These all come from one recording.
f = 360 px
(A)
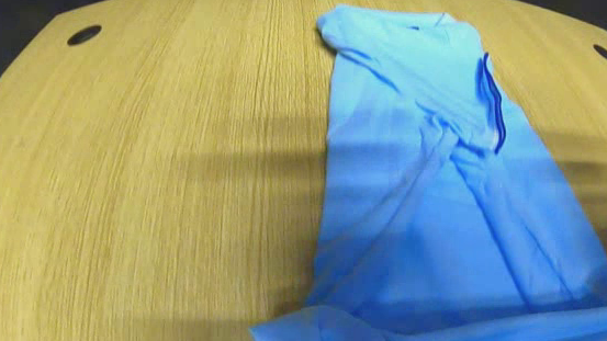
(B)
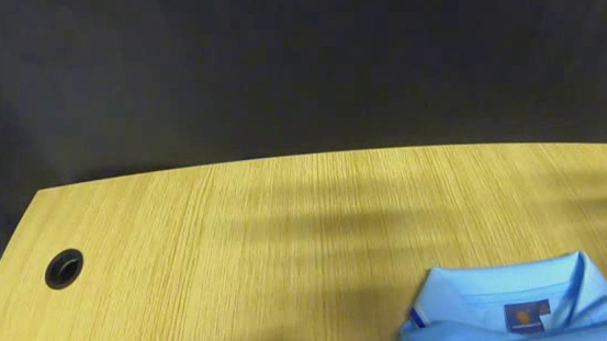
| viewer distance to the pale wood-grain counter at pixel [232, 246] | 34.1 centimetres |
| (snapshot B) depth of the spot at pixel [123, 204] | 41.5 centimetres |
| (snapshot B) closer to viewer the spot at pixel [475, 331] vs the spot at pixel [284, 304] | the spot at pixel [475, 331] |
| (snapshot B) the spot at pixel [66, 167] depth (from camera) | 41.9 centimetres |
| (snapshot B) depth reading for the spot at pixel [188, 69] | 32.3 centimetres |
